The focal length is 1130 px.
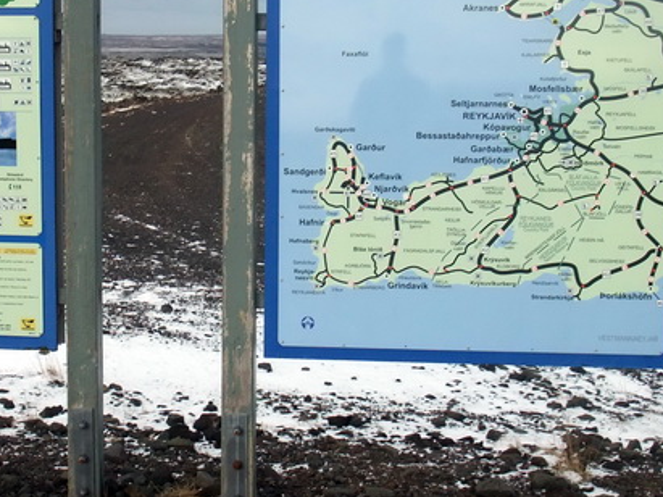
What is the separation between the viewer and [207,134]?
19.7 m

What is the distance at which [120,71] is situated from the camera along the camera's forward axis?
4368 cm

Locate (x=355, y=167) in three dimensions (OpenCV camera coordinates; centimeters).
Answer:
(10, -34, 472)

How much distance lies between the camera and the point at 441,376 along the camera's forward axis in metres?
7.43

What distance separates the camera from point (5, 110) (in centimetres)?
472

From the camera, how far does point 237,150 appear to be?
464 centimetres

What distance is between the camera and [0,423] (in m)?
6.13

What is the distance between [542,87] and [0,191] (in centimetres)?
233

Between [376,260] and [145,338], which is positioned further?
[145,338]

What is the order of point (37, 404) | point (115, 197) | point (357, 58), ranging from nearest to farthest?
point (357, 58) → point (37, 404) → point (115, 197)

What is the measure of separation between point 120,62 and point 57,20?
50.7 meters

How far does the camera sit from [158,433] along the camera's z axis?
6153 mm

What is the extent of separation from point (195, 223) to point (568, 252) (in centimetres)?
814

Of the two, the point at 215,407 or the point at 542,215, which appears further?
the point at 215,407

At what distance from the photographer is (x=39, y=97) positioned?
15.4ft

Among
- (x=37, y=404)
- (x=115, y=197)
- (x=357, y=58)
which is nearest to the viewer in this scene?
(x=357, y=58)

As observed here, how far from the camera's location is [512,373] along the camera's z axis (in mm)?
7641

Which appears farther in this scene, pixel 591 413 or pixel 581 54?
pixel 591 413

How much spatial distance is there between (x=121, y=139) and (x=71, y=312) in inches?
586

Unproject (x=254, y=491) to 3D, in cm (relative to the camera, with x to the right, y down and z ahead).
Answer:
(-34, 104, 491)

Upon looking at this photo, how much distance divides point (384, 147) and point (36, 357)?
3.64 m

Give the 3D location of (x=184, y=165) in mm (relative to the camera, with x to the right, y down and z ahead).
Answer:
(-2142, -1213, 16336)

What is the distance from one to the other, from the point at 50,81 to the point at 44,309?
992 millimetres
